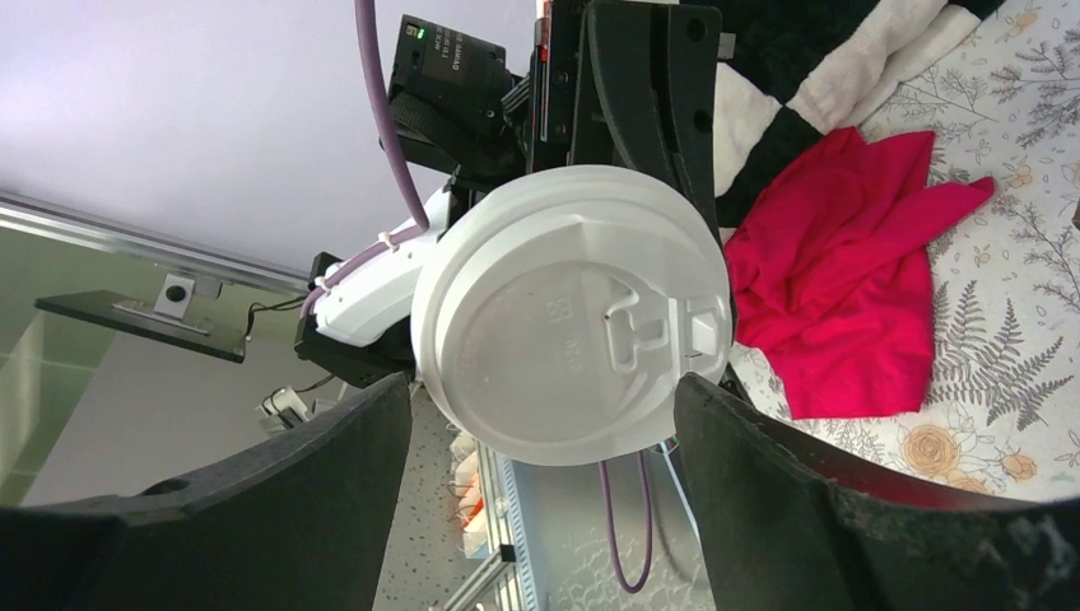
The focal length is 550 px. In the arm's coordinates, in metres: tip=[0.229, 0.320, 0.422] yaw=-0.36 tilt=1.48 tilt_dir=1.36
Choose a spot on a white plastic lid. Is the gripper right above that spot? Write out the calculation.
White plastic lid: at (572, 306)
Going straight down, the gripper lands at: (542, 379)
Gap right in the image ≈ 0.025 m
Gap up in the image ≈ 0.008 m
Image right, in the arm's axes = (cos(yaw), sin(yaw)) = (cos(-0.36), sin(-0.36)) = (0.936, -0.352)
Image up, in the arm's axes = (-sin(yaw), cos(yaw)) = (0.352, 0.936)
Move = gap right × image right + gap up × image up = 0.025 × (0.936, -0.352) + 0.008 × (0.352, 0.936) = (0.026, -0.001) m
Target = tip + move = (0.229, 0.320) + (0.026, -0.001) = (0.255, 0.319) m
Length of the move = √(0.026² + (-0.001)²) = 0.026 m
Lined up (within 0.02 m)? 0.026 ≥ 0.02, so no
